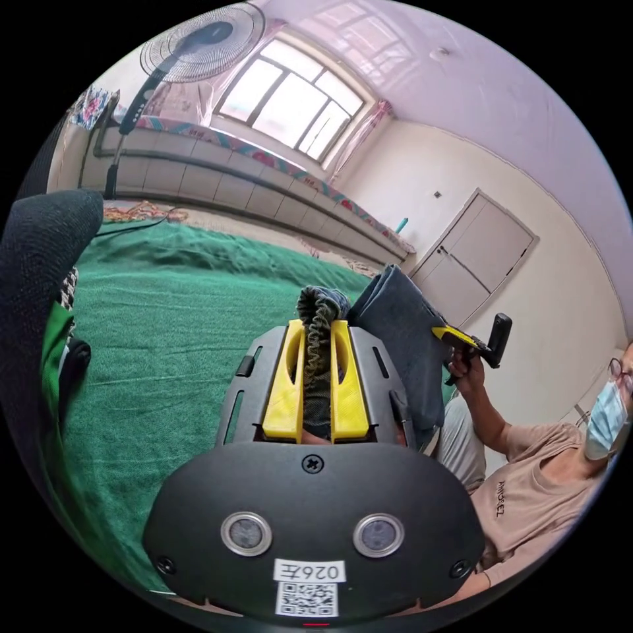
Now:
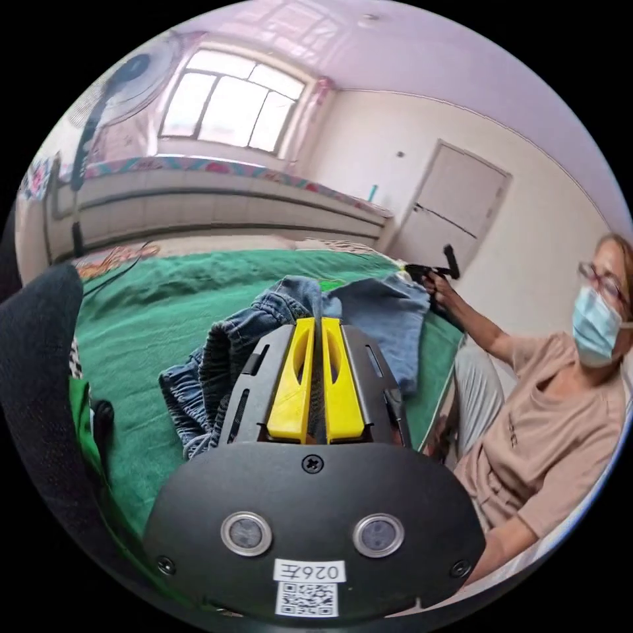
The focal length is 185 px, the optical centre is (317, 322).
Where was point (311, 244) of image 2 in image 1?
[333, 258]
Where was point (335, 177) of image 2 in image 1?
[370, 201]
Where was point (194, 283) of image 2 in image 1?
[212, 259]
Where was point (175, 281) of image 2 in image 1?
[194, 252]
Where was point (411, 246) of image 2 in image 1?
[426, 286]
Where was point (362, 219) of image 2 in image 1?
[386, 248]
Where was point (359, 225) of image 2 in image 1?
[381, 253]
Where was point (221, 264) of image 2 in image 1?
[243, 250]
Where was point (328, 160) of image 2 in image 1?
[368, 183]
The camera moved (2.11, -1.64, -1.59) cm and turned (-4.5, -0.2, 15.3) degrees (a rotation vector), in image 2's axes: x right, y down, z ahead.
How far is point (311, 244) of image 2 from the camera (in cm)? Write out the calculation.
Match in image 1: (333, 258)
Lens distortion: small
With the camera's turn undone = (333, 258) rotated by (4.5, 0.2, -15.3) degrees = (314, 239)
Parallax in y = 239 - 244 = -5 px, too small to triangulate
Depth by eye ≈ 125.8 cm
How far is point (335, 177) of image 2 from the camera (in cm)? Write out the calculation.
Match in image 1: (370, 201)
Lens distortion: too large to triangulate
Depth by eye ≈ 344.2 cm
